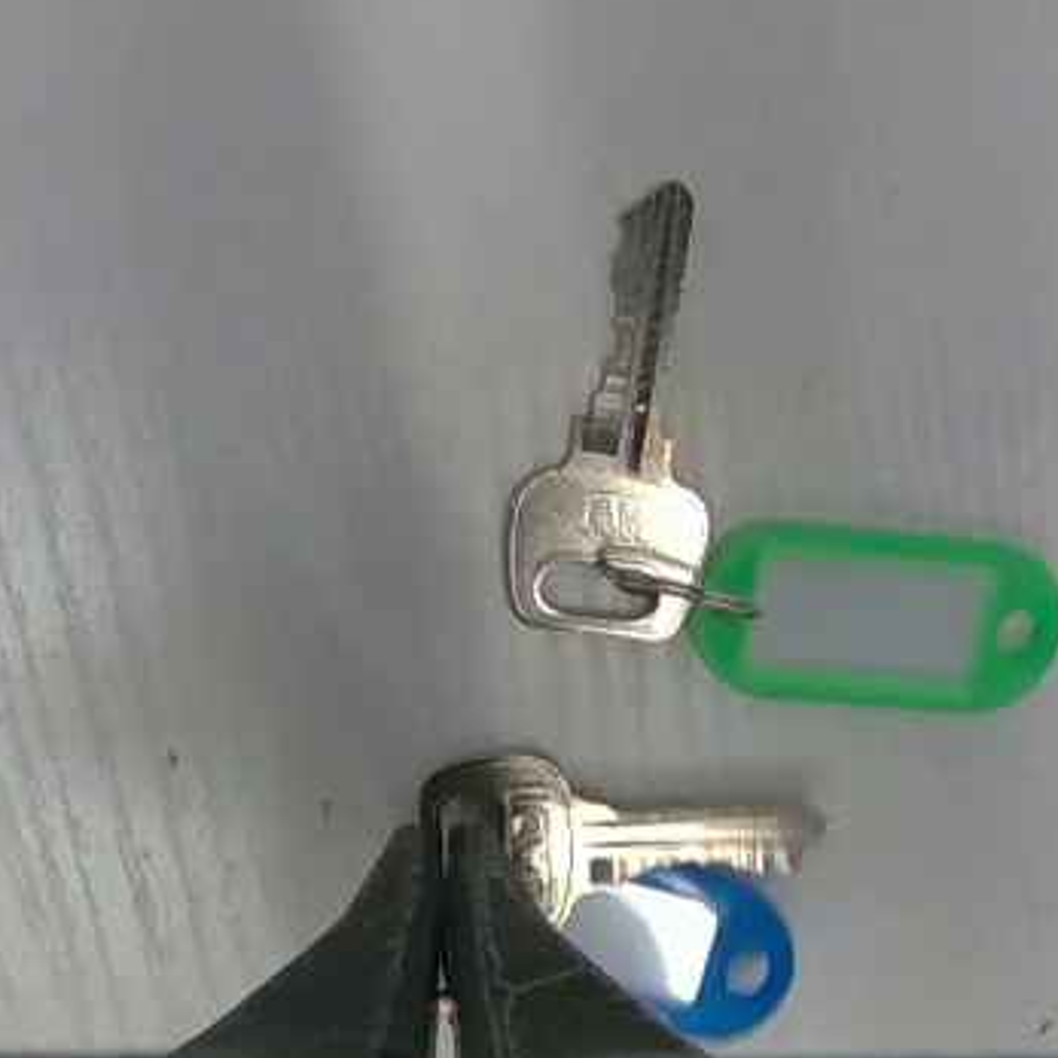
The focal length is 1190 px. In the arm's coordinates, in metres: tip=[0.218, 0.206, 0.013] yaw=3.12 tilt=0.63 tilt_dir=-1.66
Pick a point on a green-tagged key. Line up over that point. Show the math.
Green-tagged key: at (870, 617)
Spot straight below the gripper: (443, 829)
Offset right in the image ~ 0.053 m
Offset up in the image ~ 0.028 m
Image right, in the arm's axes = (cos(yaw), sin(yaw)) = (cos(3.12), sin(3.12)) = (-1.000, 0.022)
Image up, in the arm's axes = (-sin(yaw), cos(yaw)) = (-0.022, -1.000)
Move = offset right * image right + offset up * image up = 0.053 * (-1.000, 0.022) + 0.028 * (-0.022, -1.000) = (-0.054, -0.027) m
Target = tip + move = (0.218, 0.206) + (-0.054, -0.027) = (0.164, 0.179) m
Distance to move = sqrt((-0.054)**2 + (-0.027)**2) = 0.060 m
Lined up already (within 0.02 m)? 0.060 >= 0.02, so no
